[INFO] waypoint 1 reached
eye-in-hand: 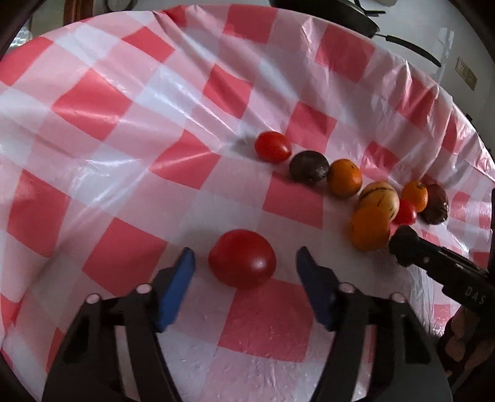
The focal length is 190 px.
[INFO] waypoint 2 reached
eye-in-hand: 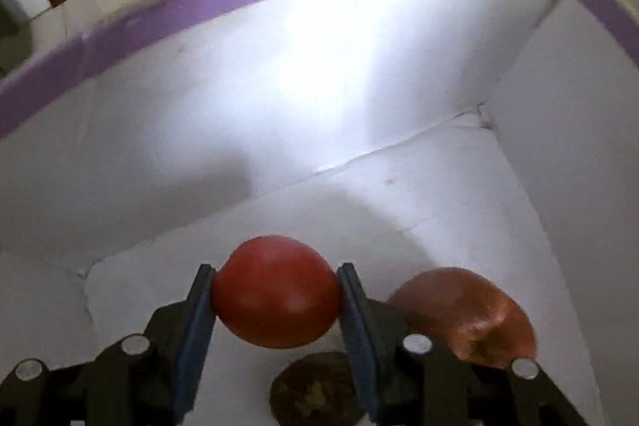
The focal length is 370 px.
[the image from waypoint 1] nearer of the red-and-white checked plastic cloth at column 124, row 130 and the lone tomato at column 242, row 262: the lone tomato
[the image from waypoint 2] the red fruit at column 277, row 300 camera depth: 98 mm
